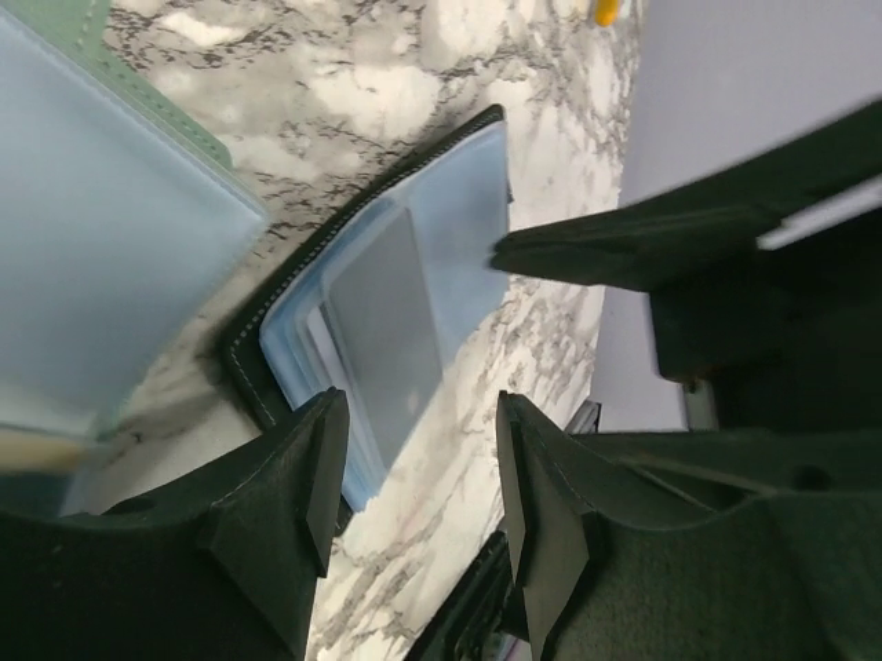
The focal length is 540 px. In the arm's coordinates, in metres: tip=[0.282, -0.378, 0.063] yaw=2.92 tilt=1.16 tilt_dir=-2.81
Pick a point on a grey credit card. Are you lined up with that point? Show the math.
Grey credit card: pixel (378, 309)
Going straight down, the gripper lands at: (320, 380)
Gap right in the image ≈ 0.031 m
Gap up in the image ≈ 0.013 m
Image right, in the arm's axes = (cos(yaw), sin(yaw)) = (cos(2.92), sin(2.92)) = (-0.976, 0.220)
Image up, in the arm's axes = (-sin(yaw), cos(yaw)) = (-0.220, -0.976)
Move = gap right · image right + gap up · image up = 0.031 · (-0.976, 0.220) + 0.013 · (-0.220, -0.976) = (-0.033, -0.006) m
Target = tip + move = (0.282, -0.378) + (-0.033, -0.006) = (0.249, -0.384) m
Distance to move = √((-0.033)² + (-0.006)²) = 0.034 m
Lined up (within 0.02 m)? 0.034 ≥ 0.02, so no
